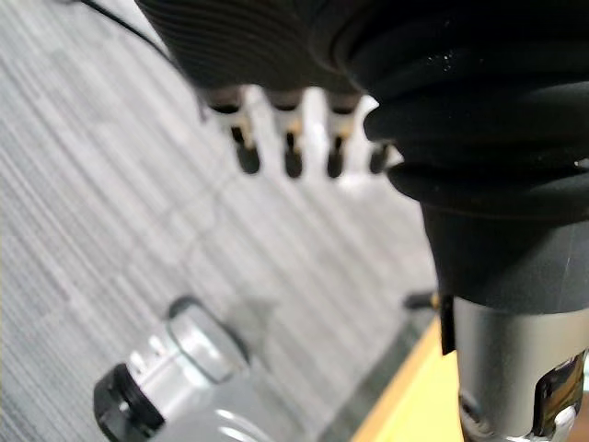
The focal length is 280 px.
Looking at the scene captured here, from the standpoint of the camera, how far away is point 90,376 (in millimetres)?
450

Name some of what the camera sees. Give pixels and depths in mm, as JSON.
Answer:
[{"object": "floor", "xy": [101, 193], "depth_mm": 521}]

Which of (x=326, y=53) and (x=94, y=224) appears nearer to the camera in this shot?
(x=326, y=53)

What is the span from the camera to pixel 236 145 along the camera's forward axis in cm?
14.7

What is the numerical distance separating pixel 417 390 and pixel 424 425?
4.6 cm

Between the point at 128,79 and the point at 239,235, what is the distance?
406mm

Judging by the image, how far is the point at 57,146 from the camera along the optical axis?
511mm

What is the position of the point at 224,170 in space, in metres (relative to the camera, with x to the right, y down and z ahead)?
(-0.182, -0.134, 0.631)

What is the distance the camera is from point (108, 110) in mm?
559

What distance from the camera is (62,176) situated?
0.503m

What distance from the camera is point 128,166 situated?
0.549 metres

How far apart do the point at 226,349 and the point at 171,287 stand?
31.7cm

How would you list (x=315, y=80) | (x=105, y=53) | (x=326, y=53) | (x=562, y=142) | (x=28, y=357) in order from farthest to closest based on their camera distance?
(x=105, y=53)
(x=28, y=357)
(x=315, y=80)
(x=326, y=53)
(x=562, y=142)

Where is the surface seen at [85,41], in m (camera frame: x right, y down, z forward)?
(-0.461, -0.395, 0.576)

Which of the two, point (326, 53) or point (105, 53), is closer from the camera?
point (326, 53)

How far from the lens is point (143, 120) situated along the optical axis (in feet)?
1.898

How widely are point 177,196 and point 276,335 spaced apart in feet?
1.163

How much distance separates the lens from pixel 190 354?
0.779 feet
